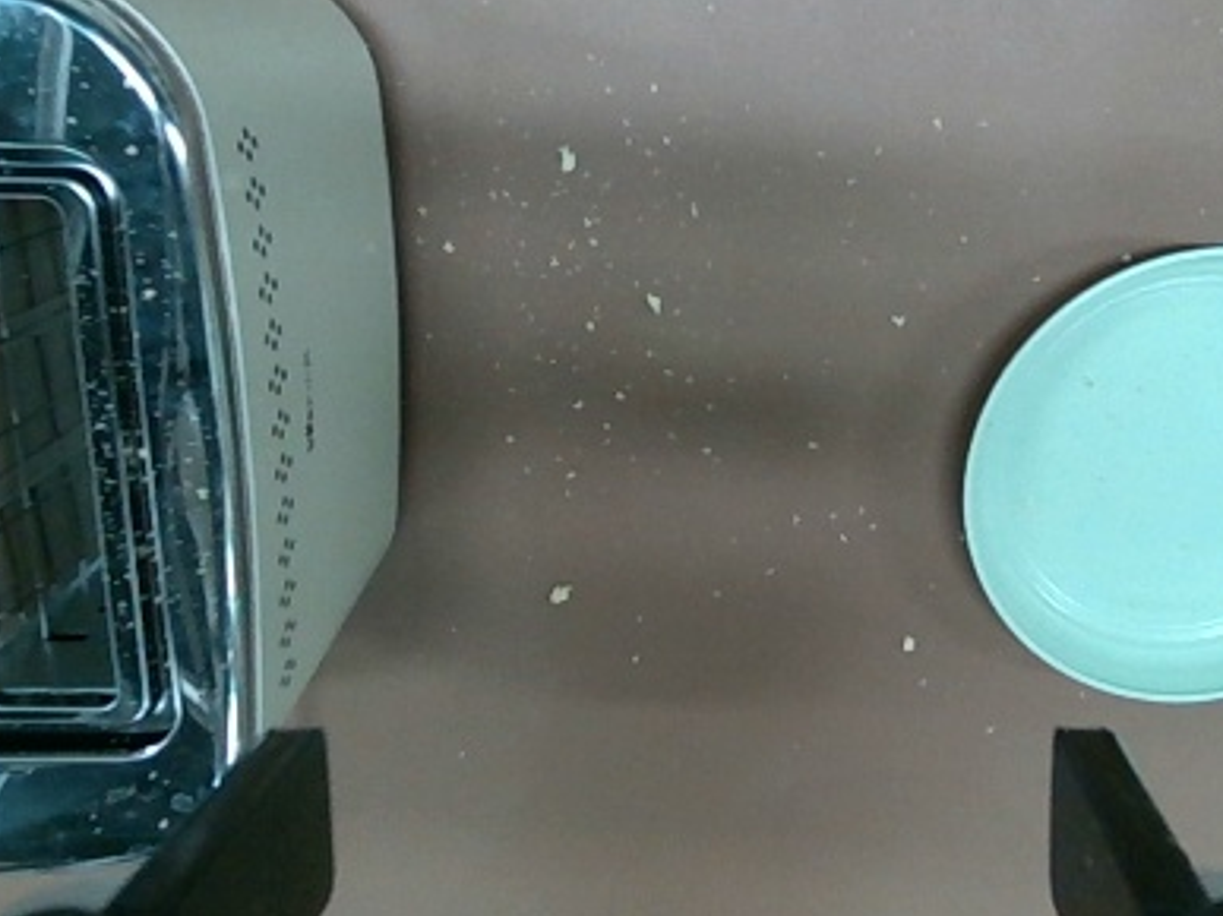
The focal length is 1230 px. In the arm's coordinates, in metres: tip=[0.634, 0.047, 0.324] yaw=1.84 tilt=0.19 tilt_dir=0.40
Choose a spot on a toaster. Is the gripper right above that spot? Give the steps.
Toaster: pixel (77, 247)
Where the gripper would land: (723, 220)
Offset right in the picture: about -0.150 m
Offset up in the picture: about 0.037 m (measured in the arm's xy plane; from this camera angle, the point appears below the landing spot)
Picture right, in the arm's axes = (cos(yaw), sin(yaw)) = (cos(1.84), sin(1.84)) = (-0.266, 0.964)
Picture up, in the arm's axes = (-sin(yaw), cos(yaw)) = (-0.964, -0.266)
Move = offset right * picture right + offset up * picture up = -0.150 * (-0.266, 0.964) + 0.037 * (-0.964, -0.266) = (0.004, -0.154) m
New position = tip + move = (0.634, 0.047) + (0.004, -0.154) = (0.638, -0.107) m
Distance to move = sqrt(0.004^2 + (-0.154)^2) = 0.154 m
Lined up (within 0.02 m)? 0.154 >= 0.02, so no
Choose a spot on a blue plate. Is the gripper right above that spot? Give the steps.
Blue plate: pixel (1208, 453)
Where the gripper would land: (723, 220)
Offset right in the picture: about 0.200 m
Offset up in the picture: about -0.103 m
Picture right, in the arm's axes = (cos(yaw), sin(yaw)) = (cos(1.84), sin(1.84)) = (-0.266, 0.964)
Picture up, in the arm's axes = (-sin(yaw), cos(yaw)) = (-0.964, -0.266)
Move = offset right * picture right + offset up * picture up = 0.200 * (-0.266, 0.964) + (-0.103) * (-0.964, -0.266) = (0.046, 0.220) m
New position = tip + move = (0.634, 0.047) + (0.046, 0.220) = (0.680, 0.267) m
Distance to move = sqrt(0.046^2 + 0.220^2) = 0.225 m
Lined up (within 0.02 m)? 0.225 >= 0.02, so no
